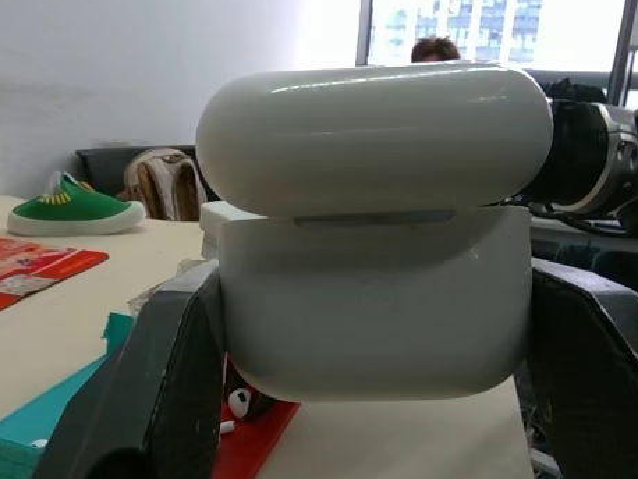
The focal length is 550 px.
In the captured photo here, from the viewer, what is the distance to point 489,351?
0.277 ft

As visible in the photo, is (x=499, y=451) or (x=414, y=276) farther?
(x=499, y=451)

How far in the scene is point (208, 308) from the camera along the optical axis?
3.44 inches

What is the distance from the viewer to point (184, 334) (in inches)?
2.91

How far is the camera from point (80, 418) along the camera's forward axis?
6.1cm

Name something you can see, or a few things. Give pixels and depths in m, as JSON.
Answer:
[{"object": "lid", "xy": [374, 134], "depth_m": 0.074}]

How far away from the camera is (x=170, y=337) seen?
7.2cm

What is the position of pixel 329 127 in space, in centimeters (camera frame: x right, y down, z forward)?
(0.1, -1.5, 7.4)

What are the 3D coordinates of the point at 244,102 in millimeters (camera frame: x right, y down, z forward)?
(-11, -19, 76)

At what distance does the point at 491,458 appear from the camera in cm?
31.1

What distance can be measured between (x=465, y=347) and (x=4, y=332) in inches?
17.25

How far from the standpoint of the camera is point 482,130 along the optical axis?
74 millimetres

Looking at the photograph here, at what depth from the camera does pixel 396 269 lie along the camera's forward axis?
3.39 inches

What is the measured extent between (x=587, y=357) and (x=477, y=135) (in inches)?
1.32

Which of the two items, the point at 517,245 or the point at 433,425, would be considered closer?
the point at 517,245

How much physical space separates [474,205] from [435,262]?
11 millimetres

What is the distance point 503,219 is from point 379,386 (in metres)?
0.033

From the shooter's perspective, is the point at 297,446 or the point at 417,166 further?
the point at 297,446
